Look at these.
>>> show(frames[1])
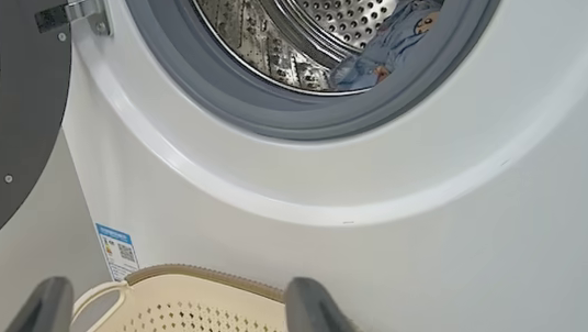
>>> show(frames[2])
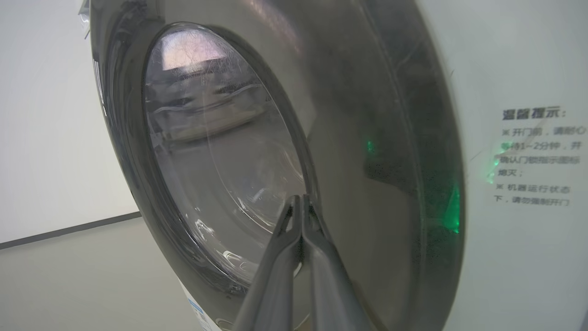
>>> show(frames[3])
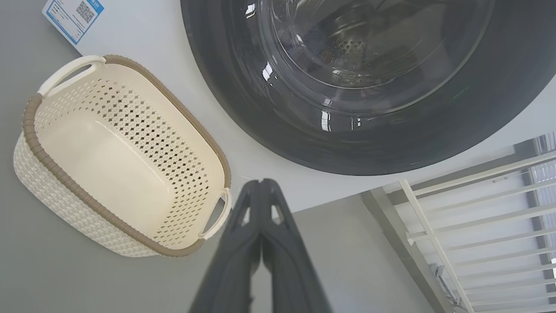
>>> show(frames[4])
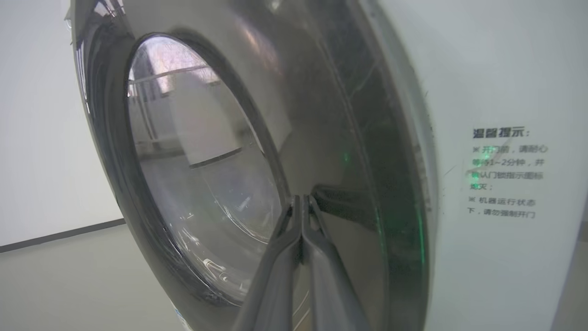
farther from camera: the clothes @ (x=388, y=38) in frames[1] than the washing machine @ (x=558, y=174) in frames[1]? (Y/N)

Y

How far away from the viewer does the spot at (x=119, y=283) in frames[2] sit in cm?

About 83.2 centimetres

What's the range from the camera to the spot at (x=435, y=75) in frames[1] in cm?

About 41.0 centimetres

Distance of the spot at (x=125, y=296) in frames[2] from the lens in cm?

About 76.5 centimetres

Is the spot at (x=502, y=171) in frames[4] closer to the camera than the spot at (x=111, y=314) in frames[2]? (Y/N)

Y

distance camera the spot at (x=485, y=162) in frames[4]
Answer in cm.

About 8.6 centimetres

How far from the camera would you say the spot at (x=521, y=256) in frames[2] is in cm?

About 9.9 centimetres

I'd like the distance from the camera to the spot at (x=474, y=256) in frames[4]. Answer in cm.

About 9.9 centimetres

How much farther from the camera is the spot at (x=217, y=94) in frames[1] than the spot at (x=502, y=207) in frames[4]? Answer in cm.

42.0 centimetres

